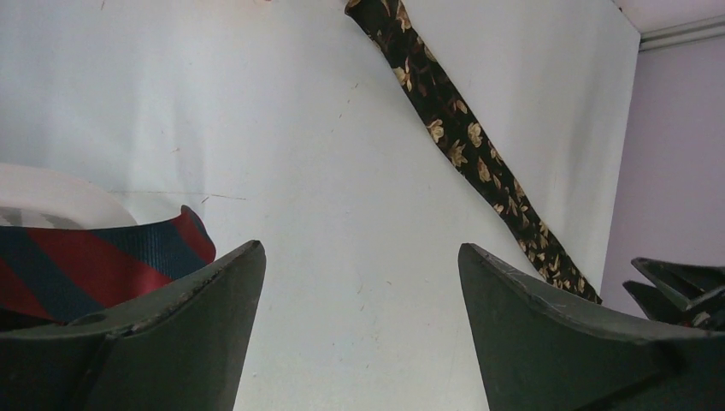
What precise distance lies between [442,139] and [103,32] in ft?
0.950

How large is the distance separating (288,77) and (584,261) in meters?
0.613

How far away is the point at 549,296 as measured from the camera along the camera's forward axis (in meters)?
0.088

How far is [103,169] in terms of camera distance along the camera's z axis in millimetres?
216

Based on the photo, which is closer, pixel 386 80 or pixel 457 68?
pixel 386 80

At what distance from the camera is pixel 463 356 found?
45.8 cm

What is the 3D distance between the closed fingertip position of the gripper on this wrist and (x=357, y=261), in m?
0.194

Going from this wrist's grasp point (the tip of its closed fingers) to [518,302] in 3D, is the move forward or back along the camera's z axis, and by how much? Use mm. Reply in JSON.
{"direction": "back", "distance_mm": 58}

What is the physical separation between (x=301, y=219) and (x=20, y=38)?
19.5cm

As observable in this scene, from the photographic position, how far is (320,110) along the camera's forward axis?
29.9cm

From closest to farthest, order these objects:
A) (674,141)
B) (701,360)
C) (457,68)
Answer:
(701,360), (457,68), (674,141)

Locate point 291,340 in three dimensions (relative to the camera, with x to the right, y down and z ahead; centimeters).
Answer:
(-6.2, 11.2, 30.7)

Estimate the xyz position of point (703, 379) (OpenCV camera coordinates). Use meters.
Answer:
(0.043, 0.022, 0.046)

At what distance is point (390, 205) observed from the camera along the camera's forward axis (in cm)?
35.7

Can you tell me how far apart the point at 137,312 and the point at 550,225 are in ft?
1.904

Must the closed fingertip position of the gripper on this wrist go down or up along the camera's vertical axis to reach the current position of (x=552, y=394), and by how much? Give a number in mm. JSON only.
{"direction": "down", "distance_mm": 21}

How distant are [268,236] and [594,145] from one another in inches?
23.32

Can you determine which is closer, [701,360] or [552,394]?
[701,360]

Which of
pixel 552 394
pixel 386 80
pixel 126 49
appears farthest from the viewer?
pixel 386 80

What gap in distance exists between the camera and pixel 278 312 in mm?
296

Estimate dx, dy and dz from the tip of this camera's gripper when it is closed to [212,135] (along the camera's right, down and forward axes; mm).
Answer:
(-103, -66, 102)

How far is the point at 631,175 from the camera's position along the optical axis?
2.437 feet

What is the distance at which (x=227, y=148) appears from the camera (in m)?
0.259

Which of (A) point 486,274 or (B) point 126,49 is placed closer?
(A) point 486,274

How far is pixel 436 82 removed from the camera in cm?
36.2

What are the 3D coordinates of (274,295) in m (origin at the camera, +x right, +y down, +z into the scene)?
(-0.072, 0.071, 0.294)

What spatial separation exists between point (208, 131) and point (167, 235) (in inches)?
4.75
